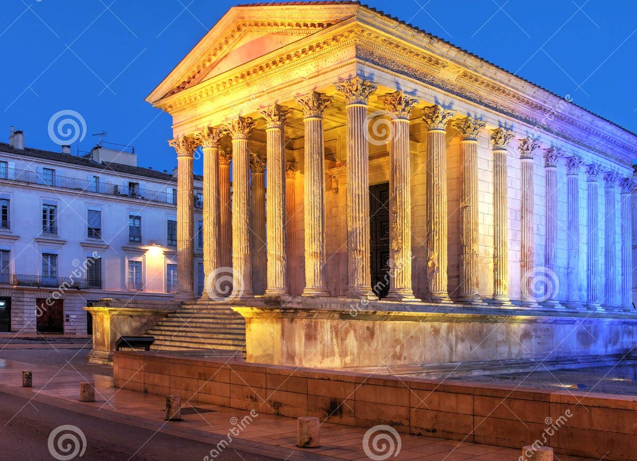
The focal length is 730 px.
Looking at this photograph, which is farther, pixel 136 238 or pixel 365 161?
pixel 136 238

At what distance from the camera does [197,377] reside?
15691 millimetres

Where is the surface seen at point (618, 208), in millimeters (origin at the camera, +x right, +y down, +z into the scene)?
(15137, -1103, 37329)

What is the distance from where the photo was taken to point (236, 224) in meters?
27.5

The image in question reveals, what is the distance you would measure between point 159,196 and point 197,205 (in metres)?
3.61

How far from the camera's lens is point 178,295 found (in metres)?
29.8

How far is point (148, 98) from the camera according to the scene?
104ft

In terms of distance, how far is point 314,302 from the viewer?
20693 millimetres

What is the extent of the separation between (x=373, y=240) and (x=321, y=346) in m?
11.5

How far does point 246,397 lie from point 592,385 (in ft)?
40.6

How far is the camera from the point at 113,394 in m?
17.4

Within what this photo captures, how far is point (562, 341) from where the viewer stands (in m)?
30.9

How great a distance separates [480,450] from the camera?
407 inches

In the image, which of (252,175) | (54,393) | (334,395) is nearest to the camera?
(334,395)

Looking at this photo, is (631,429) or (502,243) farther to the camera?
(502,243)

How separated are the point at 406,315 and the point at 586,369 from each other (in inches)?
429

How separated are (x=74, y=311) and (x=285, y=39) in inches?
1358

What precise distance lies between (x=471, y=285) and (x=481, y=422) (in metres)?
16.3

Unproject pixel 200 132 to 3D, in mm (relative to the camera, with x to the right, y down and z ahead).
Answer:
(-4787, -3960, 29569)

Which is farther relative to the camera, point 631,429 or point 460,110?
point 460,110

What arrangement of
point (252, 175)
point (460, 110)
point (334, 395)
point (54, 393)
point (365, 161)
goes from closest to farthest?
point (334, 395)
point (54, 393)
point (365, 161)
point (460, 110)
point (252, 175)

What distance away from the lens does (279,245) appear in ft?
81.9

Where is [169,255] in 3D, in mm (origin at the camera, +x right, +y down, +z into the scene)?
(-11961, 2044, 58875)
